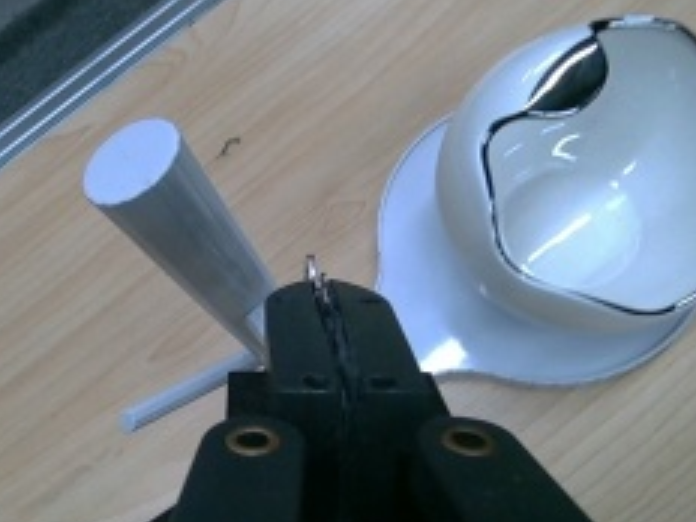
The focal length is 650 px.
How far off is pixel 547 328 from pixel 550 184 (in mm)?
77

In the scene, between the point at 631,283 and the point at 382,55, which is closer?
the point at 631,283

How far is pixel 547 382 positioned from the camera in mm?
334

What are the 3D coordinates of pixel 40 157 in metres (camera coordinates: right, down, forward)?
(-0.209, -0.071, 0.423)

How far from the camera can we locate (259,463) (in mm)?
67

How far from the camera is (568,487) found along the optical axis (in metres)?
0.326

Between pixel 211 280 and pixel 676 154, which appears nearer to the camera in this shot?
pixel 211 280

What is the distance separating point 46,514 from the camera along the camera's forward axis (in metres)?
0.335

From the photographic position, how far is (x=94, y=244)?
0.395 meters

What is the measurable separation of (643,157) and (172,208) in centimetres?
30.1

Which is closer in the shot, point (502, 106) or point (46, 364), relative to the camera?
point (502, 106)

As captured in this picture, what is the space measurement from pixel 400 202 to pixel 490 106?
0.105 metres

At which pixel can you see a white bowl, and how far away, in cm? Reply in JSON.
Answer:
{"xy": [616, 178], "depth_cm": 36.3}

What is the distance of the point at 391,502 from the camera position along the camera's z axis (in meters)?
0.080

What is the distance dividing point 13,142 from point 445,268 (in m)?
1.048

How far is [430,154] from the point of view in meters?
0.387

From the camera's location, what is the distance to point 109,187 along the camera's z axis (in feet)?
0.346

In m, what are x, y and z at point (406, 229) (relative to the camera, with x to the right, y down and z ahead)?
(0.031, -0.017, 0.368)
